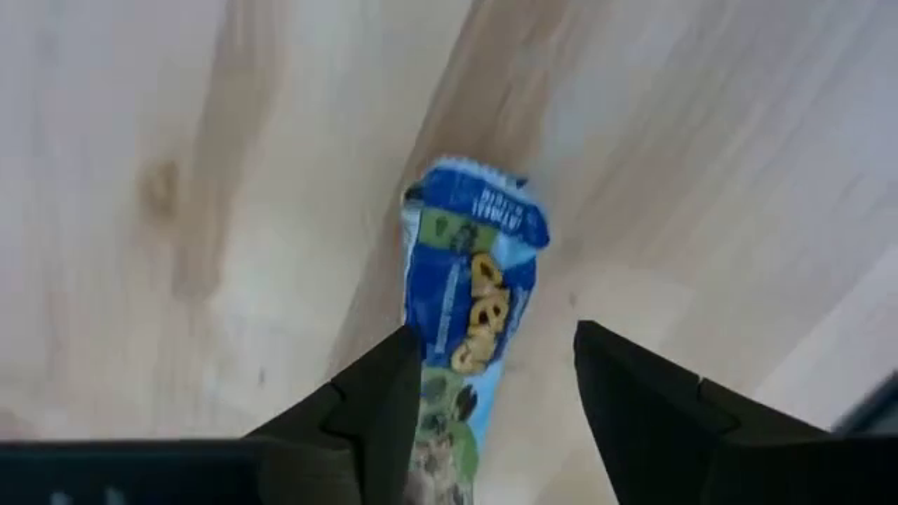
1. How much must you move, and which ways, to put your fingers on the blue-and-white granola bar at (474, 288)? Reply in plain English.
In the tool frame, the blue-and-white granola bar at (474, 288) is offset from the fingertips by 5 millimeters to the left, 13 millimeters up and 1 millimeter back.
